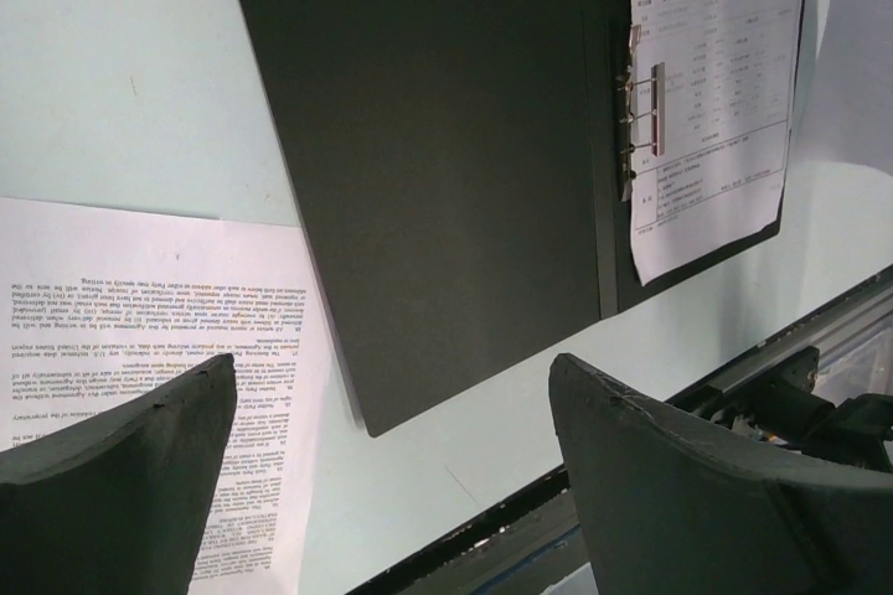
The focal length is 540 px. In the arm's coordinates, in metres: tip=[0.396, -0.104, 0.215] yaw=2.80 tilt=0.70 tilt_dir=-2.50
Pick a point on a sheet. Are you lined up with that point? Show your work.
Sheet: pixel (106, 296)
Going straight down, the gripper lands at: (253, 238)
Offset right in the image ≈ -0.085 m
Offset up in the image ≈ -0.026 m
Image right, in the arm's axes = (cos(yaw), sin(yaw)) = (cos(2.80), sin(2.80)) = (-0.942, 0.335)
Image up, in the arm's axes = (-sin(yaw), cos(yaw)) = (-0.335, -0.942)
Move = offset right × image right + offset up × image up = -0.085 × (-0.942, 0.335) + (-0.026) × (-0.335, -0.942) = (0.089, -0.004) m
Target = tip + move = (0.396, -0.104) + (0.089, -0.004) = (0.485, -0.108) m
Length of the move = √(0.089² + (-0.004)²) = 0.089 m
Lined up (within 0.02 m)? 0.089 ≥ 0.02, so no
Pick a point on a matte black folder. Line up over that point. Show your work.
Matte black folder: pixel (449, 110)
Going straight down, the gripper lands at: (253, 238)
Offset right in the image ≈ 0.134 m
Offset up in the image ≈ 0.075 m
Image right, in the arm's axes = (cos(yaw), sin(yaw)) = (cos(2.80), sin(2.80)) = (-0.942, 0.335)
Image up, in the arm's axes = (-sin(yaw), cos(yaw)) = (-0.335, -0.942)
Move = offset right × image right + offset up × image up = 0.134 × (-0.942, 0.335) + 0.075 × (-0.335, -0.942) = (-0.151, -0.026) m
Target = tip + move = (0.396, -0.104) + (-0.151, -0.026) = (0.245, -0.130) m
Length of the move = √((-0.151)² + (-0.026)²) = 0.153 m
Lined up already (within 0.02 m)? 0.153 ≥ 0.02, so no
